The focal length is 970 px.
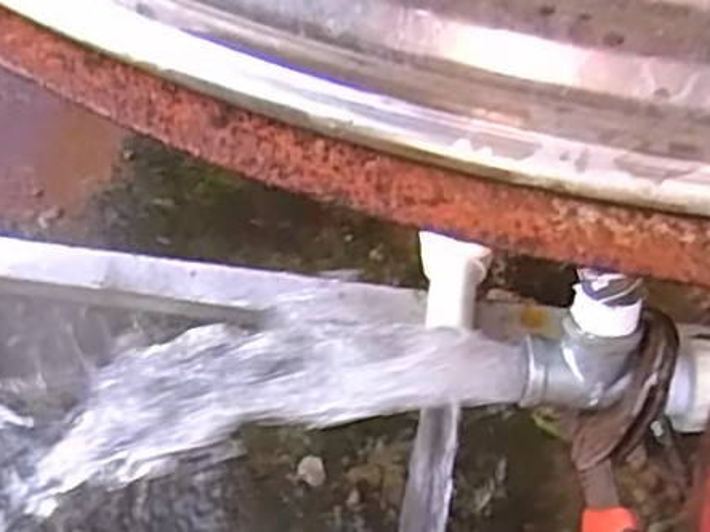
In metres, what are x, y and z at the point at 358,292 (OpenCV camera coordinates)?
(0.002, 0.015, 0.536)

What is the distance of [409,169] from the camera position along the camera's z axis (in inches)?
10.66

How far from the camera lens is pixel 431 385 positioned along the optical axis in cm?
44.0

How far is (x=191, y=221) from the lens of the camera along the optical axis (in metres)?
0.771

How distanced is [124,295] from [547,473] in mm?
308

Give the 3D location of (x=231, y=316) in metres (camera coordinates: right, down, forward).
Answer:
(-0.069, 0.028, 0.535)

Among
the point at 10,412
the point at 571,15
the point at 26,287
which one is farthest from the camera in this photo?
the point at 10,412

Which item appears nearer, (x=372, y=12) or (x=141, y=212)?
(x=372, y=12)

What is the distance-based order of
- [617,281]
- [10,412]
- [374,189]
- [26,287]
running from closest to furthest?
1. [374,189]
2. [617,281]
3. [26,287]
4. [10,412]

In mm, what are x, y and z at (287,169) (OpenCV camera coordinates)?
(-19, -27, 267)

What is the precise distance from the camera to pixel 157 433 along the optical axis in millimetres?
524

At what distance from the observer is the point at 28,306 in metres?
0.718

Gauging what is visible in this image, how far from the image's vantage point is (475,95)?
10.03 inches

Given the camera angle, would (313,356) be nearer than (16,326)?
Yes

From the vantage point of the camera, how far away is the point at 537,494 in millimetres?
649

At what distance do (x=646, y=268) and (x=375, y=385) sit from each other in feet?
0.671

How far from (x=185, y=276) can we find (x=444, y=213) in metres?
0.305

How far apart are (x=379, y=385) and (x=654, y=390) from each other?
0.397 ft

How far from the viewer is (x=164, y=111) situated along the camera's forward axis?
275mm

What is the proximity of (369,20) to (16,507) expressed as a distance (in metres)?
0.510

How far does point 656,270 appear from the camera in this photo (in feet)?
0.852

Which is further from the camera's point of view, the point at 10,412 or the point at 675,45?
the point at 10,412

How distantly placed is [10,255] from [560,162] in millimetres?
374
